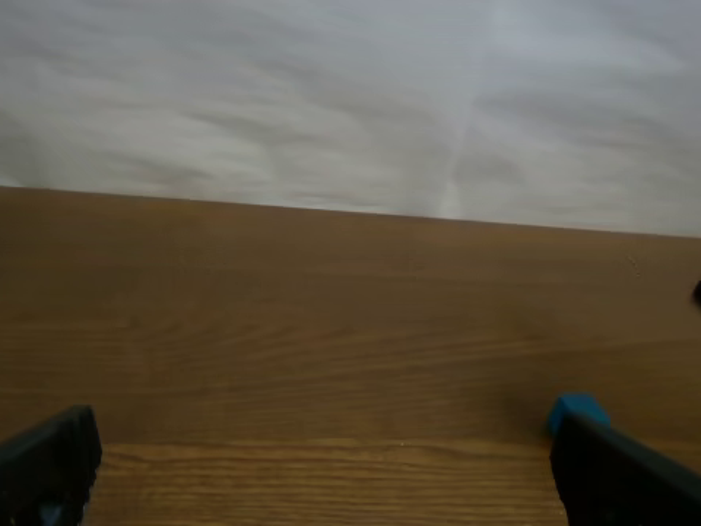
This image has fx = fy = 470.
> Where along the depth axis is the point at (44,460), counting from the camera? Use centimetres.
That's 7.8 cm.
> delta depth the point at (273,290) vs the point at (19,370)? Use centimetres.
Just about 14.3 cm.
> Say whether the point at (386,209) is located less than 30 cm from the camera that shot this. Yes or no?
no
> How far is it from the point at (470,358) over to the point at (19,171)? Use centimetres.
approx 56.7 cm
> From the camera, how far is the point at (335,463)? Use centimetres.
I'd say 29.8 cm.
> If I drew a straight line from the point at (44,460) to the point at (19,370), how long would it be? Use centimetres.
Roughly 30.0 cm.
> Which is at less depth: the point at (470,358) or the point at (19,171)?
Going with the point at (470,358).
> Let me check the distance from the point at (386,209) to the point at (335,463). Use centimetres.
Close to 42.9 cm.
